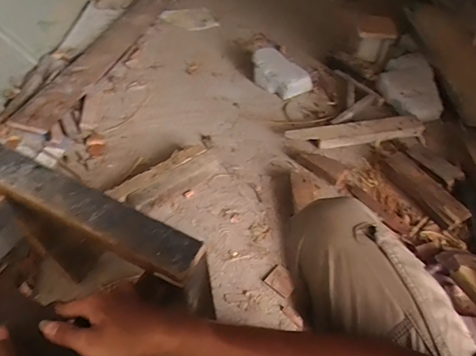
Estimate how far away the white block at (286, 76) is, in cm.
130.1
